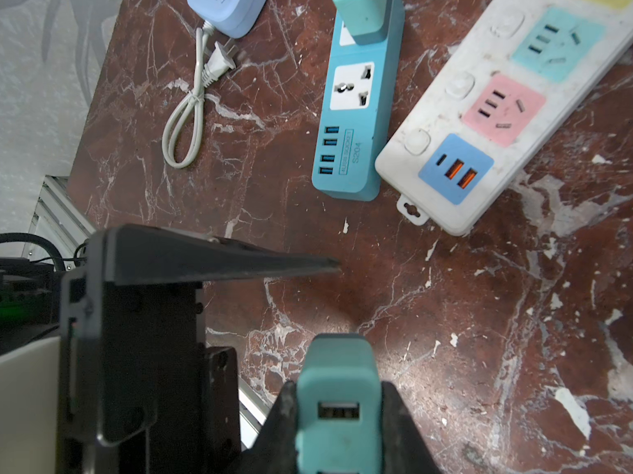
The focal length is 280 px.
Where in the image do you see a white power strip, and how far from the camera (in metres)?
(506,115), 0.164 metres

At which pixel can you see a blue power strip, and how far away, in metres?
(356, 115), 0.216 metres

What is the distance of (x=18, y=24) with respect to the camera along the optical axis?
0.464 m

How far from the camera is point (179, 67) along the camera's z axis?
1.261 feet

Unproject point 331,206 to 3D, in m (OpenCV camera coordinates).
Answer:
(0.014, -0.026, 0.255)

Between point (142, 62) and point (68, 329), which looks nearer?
point (68, 329)

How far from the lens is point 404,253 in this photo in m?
0.220

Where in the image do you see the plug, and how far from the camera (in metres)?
(337, 362), 0.088 metres

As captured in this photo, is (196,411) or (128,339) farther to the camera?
(196,411)

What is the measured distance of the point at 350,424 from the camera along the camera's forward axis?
0.081 meters

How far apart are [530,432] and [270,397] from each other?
0.693ft

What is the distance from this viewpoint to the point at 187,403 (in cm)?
13.2

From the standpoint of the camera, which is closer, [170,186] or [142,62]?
[170,186]

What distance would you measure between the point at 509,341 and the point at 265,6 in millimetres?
382

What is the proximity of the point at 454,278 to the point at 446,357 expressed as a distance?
54 mm

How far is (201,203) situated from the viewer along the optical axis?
343 mm

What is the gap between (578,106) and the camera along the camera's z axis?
0.555ft

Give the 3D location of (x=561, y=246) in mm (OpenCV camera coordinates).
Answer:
(159, 6, 169)

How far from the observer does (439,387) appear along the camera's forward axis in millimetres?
200

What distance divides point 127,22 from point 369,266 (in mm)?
532
